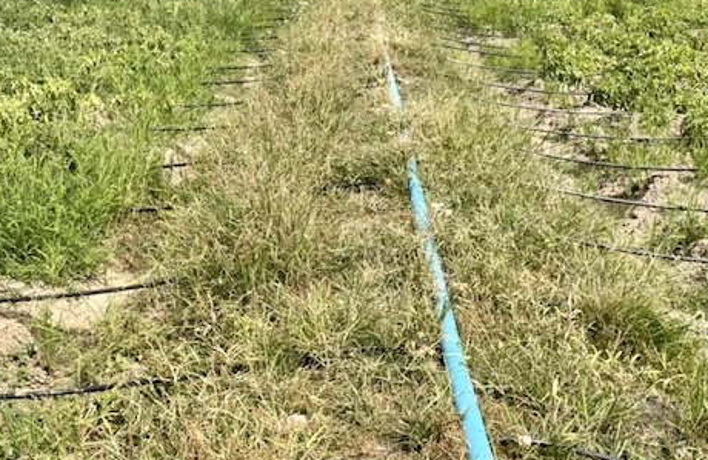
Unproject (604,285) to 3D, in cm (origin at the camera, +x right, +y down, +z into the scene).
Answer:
(105, 23, 332)

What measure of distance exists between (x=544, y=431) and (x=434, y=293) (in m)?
0.88

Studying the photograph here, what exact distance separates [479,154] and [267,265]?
1874 mm

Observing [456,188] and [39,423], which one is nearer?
[39,423]

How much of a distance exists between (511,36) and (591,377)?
8236 millimetres

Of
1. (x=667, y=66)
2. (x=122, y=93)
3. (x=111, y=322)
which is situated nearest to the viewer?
(x=111, y=322)

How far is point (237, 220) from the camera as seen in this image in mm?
3825

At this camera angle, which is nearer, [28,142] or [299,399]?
[299,399]

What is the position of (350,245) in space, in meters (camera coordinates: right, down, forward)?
(-0.02, 0.07, 3.78)

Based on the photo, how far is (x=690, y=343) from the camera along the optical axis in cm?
310

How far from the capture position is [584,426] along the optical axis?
8.52ft

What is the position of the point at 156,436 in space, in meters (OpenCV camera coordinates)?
(-0.60, 0.63, 2.49)

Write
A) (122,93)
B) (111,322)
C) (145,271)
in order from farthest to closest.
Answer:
(122,93)
(145,271)
(111,322)

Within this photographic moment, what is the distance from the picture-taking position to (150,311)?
347cm

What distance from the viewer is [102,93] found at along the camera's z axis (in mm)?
6168

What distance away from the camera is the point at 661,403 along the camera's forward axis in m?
2.84

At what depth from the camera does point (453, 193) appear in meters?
4.38

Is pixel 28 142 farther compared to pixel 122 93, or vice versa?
pixel 122 93

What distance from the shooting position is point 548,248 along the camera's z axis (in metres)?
3.73

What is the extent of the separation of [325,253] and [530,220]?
3.47 ft

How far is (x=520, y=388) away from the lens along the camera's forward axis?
2.78m

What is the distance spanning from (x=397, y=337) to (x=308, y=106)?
3.08 m

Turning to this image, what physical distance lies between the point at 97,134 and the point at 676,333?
3.54 meters
